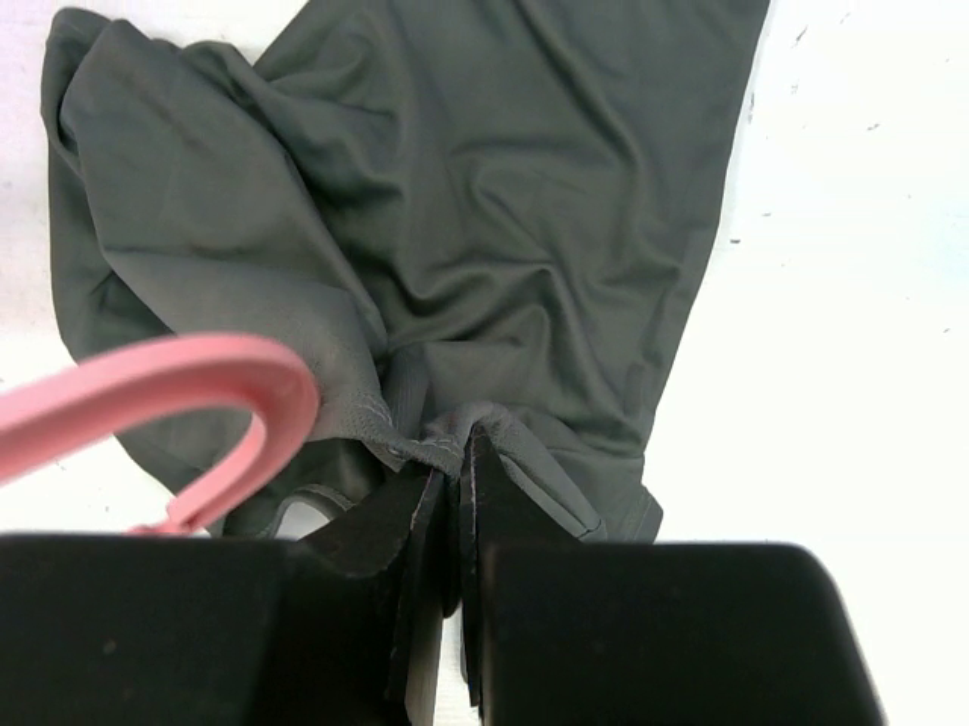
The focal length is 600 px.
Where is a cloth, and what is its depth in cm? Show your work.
Location: (456, 197)
Endpoints: (52, 269), (703, 269)
Apparent span = 703 - 52 = 651 px
True span ≈ 33.1 cm
Depth = focal length × true span / apparent span = 600 × 33.1 / 651 = 30.5 cm
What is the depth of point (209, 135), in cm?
26.4
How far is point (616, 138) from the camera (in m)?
0.302
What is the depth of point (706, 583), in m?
0.033
